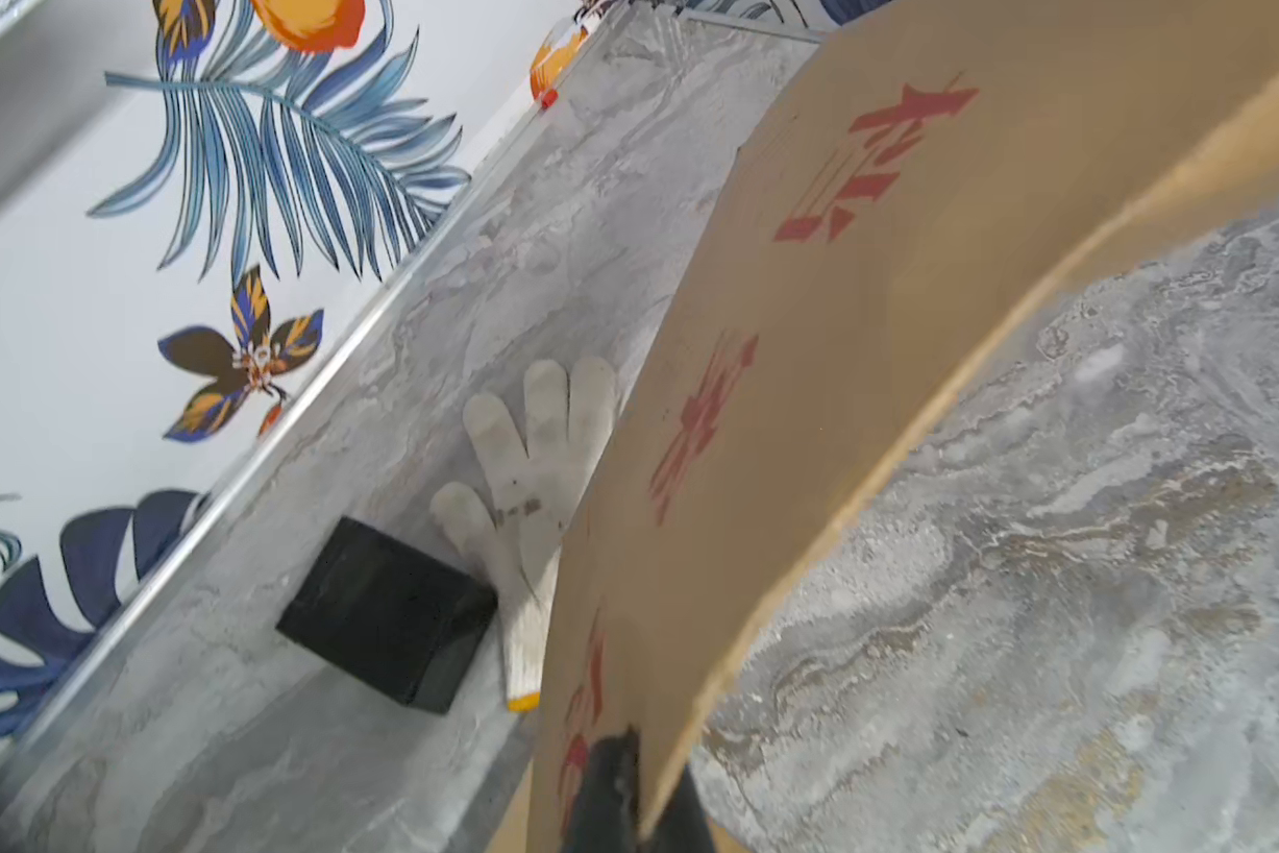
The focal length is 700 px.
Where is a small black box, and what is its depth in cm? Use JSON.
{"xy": [384, 612], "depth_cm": 39.1}
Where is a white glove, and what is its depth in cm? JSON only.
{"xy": [509, 542], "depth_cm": 43.3}
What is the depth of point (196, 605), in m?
0.47
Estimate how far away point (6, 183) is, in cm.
35.4
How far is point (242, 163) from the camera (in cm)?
44.9
